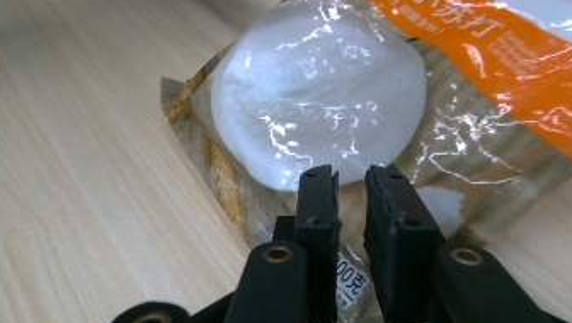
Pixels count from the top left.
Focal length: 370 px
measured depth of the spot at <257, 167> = 141 mm
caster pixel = Caster not visible
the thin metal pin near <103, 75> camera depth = No thin metal pin visible
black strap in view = No
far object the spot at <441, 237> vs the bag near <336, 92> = The bag near <336, 92>
